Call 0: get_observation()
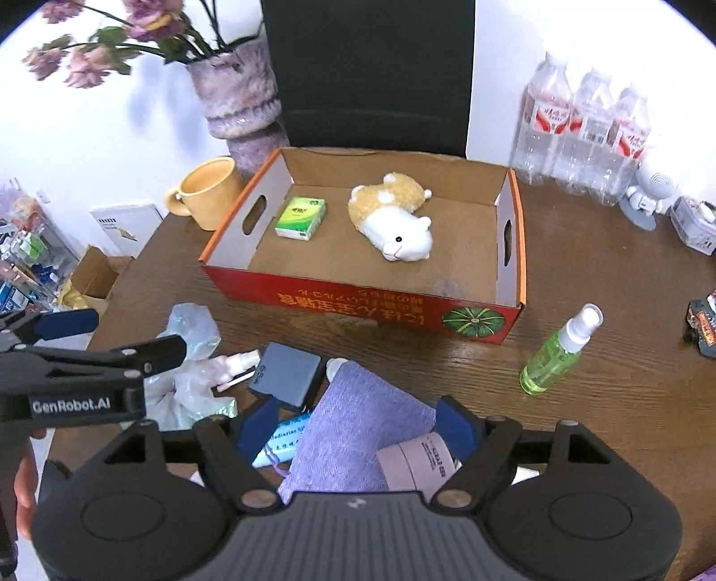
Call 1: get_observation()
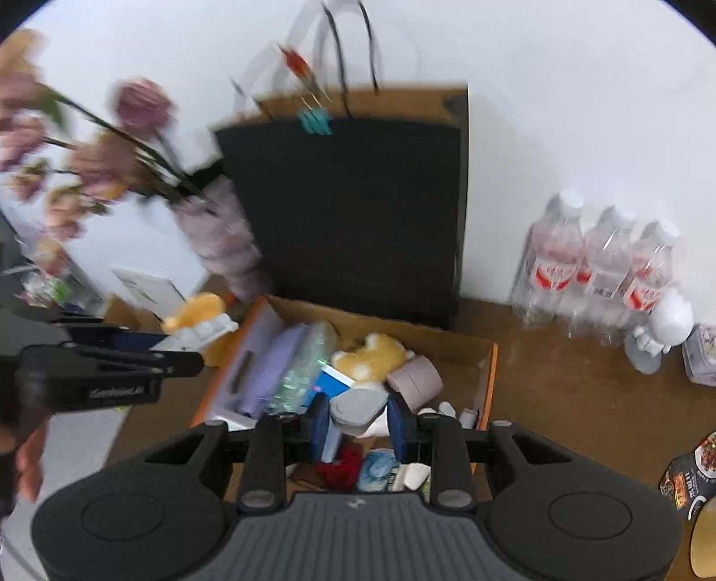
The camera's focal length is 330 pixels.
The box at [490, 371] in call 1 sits 0.359 m from the camera.
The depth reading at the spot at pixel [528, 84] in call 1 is 0.250 m.
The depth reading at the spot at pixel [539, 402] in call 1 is 0.376 m.
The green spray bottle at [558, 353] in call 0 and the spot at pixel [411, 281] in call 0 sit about 0.191 m from each other.
